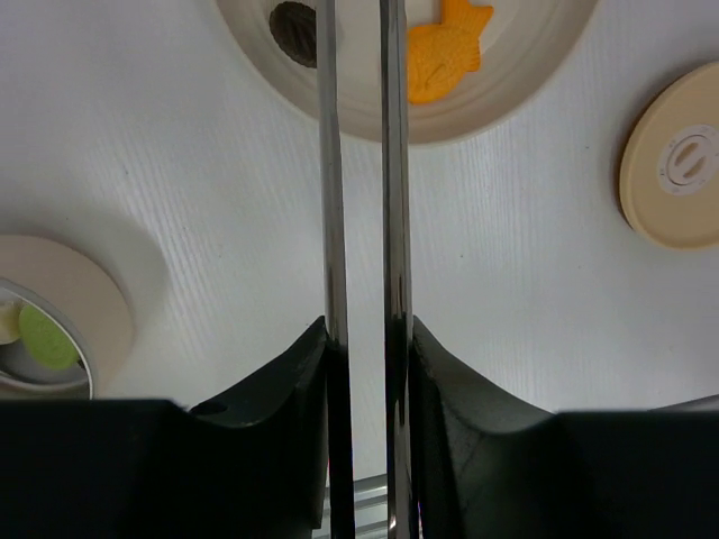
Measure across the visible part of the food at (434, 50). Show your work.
Physical size ≈ 3.9 cm
Edge pixels: (408, 44), (480, 62)
Size in pixels = √((480 − 408)² + (62 − 44)²) = 74 px
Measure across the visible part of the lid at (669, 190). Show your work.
Physical size ≈ 10.0 cm
Edge pixels: (669, 88), (669, 247)
Size in pixels = 247 − 88 = 159 px
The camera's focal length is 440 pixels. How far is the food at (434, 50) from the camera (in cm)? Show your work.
Distance from the camera = focal length × physical size ÷ size in pixels = 440 × 3.9 ÷ 74 = 23.2 cm
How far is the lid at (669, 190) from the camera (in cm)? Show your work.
Distance from the camera = focal length × physical size ÷ size in pixels = 440 × 10.0 ÷ 159 = 27.7 cm
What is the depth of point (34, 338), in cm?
25.9
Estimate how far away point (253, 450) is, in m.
0.049
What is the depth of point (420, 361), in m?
0.102
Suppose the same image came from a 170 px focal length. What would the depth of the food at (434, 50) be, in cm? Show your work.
Distance from the camera = focal length × physical size ÷ size in pixels = 170 × 3.9 ÷ 74 = 9.0 cm
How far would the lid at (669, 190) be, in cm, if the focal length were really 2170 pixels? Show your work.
Distance from the camera = focal length × physical size ÷ size in pixels = 2170 × 10.0 ÷ 159 = 136.5 cm
